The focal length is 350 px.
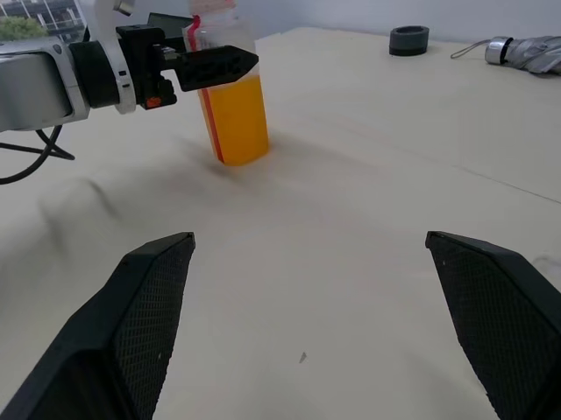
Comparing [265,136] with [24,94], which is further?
[265,136]

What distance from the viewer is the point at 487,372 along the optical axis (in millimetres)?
73

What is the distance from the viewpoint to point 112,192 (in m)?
0.363

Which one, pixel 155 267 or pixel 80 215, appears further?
pixel 80 215

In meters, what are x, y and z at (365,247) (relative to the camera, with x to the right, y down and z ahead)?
(0.065, 0.028, 0.252)

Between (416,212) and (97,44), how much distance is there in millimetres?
278

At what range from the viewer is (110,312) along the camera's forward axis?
0.200 ft

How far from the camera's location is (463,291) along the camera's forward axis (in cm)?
8.3

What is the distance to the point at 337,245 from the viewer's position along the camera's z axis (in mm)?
257

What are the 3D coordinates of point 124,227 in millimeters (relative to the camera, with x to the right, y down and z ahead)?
(-138, 16, 312)

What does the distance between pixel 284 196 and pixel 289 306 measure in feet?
0.402

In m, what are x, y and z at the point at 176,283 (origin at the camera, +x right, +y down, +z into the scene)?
(-0.025, 0.019, 0.087)

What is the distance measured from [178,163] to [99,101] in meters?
0.133

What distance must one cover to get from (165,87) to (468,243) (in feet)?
0.880

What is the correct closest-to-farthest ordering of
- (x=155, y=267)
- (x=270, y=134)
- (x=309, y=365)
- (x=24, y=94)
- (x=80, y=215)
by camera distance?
(x=155, y=267)
(x=309, y=365)
(x=24, y=94)
(x=80, y=215)
(x=270, y=134)

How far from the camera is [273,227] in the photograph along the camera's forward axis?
28.3 centimetres

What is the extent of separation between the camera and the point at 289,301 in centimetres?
22.3

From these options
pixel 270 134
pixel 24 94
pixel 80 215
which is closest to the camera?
pixel 24 94

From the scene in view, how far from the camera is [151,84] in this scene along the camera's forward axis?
11.09 inches

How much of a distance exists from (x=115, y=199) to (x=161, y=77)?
13.9 centimetres

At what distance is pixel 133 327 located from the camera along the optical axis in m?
0.062

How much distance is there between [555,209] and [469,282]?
24.2 cm

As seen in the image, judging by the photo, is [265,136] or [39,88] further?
[265,136]
